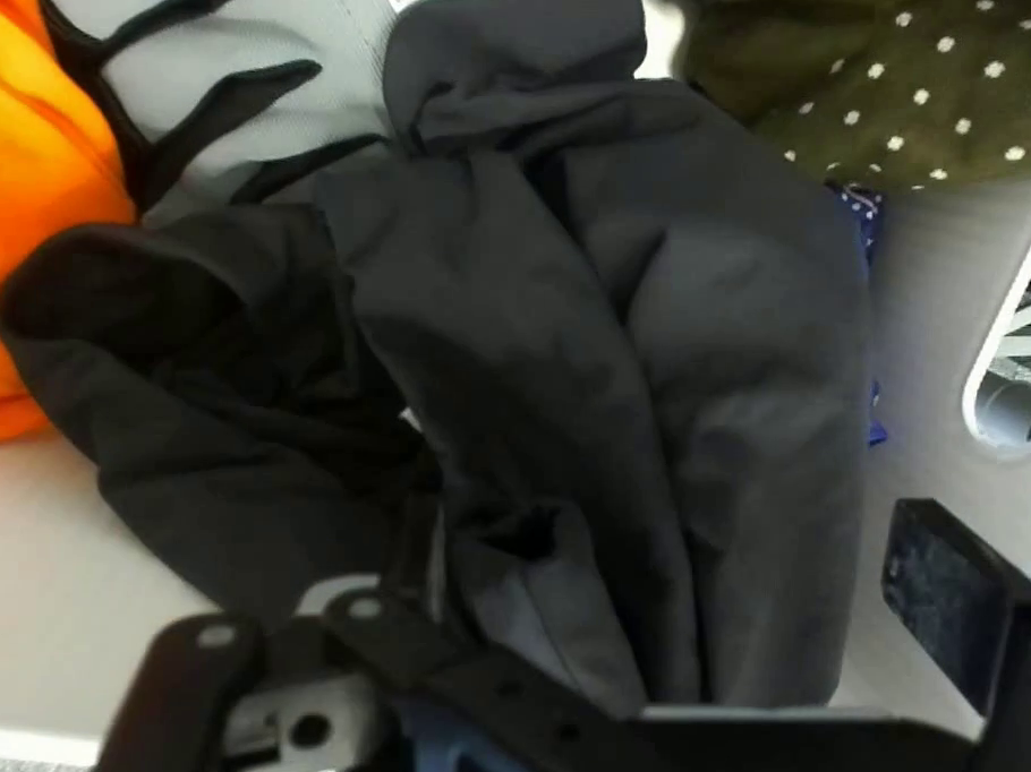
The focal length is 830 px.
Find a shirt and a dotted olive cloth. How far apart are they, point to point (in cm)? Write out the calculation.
Shirt: pixel (622, 340), depth ≈ 19.5 cm
Dotted olive cloth: pixel (914, 89), depth ≈ 20.8 cm
Offset in the image plane ≈ 9.8 cm
Depth offset = 20.8 - 19.5 = 1.3 cm
Distance = √(offset in the image plane² + depth offset²) = √(9.8² + 1.3²) = 9.9 cm
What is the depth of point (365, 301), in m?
0.203
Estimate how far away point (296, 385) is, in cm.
23.6
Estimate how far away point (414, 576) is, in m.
0.126
